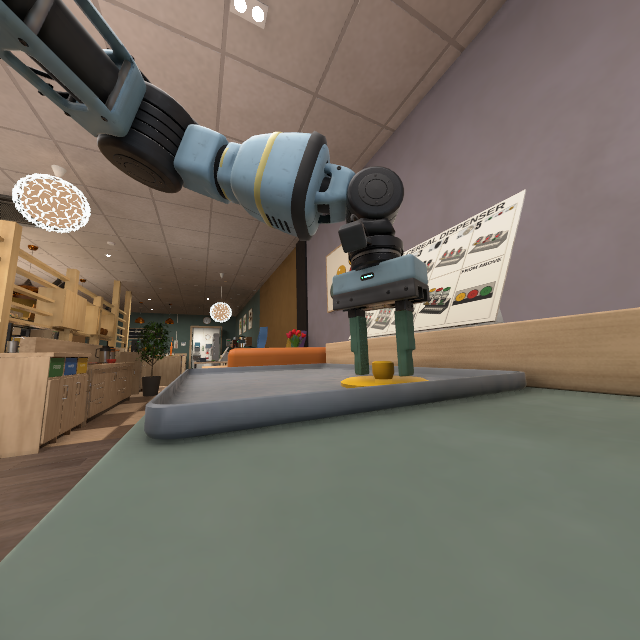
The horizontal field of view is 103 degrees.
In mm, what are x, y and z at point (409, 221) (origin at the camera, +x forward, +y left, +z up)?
(1858, -662, 729)

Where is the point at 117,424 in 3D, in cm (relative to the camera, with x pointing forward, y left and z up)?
(320.0, 258.1, -133.2)

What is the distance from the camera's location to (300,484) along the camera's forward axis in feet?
0.323

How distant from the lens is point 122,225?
336.9 cm

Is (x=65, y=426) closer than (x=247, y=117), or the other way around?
(x=247, y=117)

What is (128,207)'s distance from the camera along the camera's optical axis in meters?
2.975

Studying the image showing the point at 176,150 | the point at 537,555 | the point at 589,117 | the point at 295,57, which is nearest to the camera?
the point at 537,555

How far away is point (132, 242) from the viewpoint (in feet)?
12.677

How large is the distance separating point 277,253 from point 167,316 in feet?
25.492

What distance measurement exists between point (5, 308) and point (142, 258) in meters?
2.300

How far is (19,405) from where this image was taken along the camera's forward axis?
2245 millimetres

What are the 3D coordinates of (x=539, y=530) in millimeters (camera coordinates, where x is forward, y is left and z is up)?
(70, -61, -59)

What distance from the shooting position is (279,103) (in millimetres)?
1796

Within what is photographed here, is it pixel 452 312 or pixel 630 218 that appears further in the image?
pixel 630 218

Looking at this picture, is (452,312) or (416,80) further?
(416,80)

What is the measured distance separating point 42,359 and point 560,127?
402.8 cm

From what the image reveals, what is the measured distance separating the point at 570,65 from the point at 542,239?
2.352 ft

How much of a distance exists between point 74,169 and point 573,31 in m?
3.631

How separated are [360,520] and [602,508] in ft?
0.252

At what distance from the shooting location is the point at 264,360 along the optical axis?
85.0 centimetres

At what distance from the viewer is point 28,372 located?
2298 millimetres

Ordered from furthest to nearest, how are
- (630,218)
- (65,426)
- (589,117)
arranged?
1. (65,426)
2. (589,117)
3. (630,218)

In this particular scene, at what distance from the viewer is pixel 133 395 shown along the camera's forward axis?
18.933 ft
